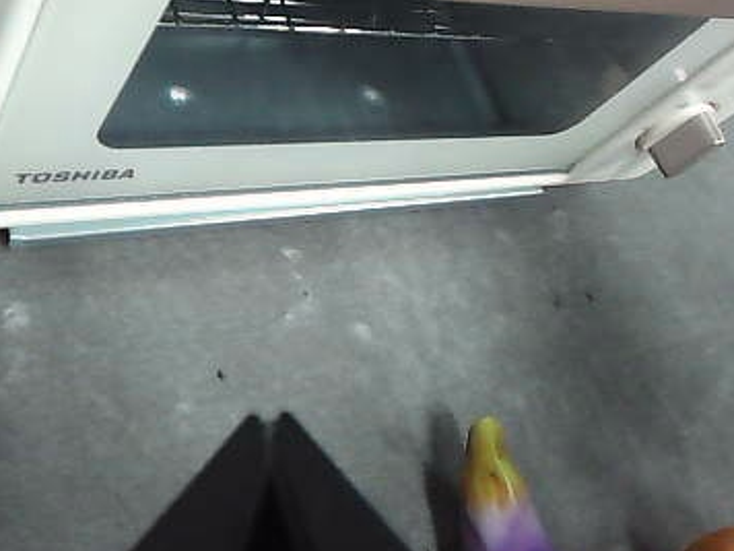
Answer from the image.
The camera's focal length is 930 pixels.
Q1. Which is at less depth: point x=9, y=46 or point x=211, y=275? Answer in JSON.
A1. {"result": "point x=9, y=46"}

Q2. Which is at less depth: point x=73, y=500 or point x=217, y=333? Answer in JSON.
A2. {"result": "point x=73, y=500"}

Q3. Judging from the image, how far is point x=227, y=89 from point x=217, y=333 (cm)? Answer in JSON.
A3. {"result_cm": 10.9}

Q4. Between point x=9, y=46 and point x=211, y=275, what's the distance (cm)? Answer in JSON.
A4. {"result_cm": 16.2}

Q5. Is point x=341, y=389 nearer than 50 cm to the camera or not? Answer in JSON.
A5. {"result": true}

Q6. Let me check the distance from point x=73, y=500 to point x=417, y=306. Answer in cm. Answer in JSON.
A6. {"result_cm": 18.1}

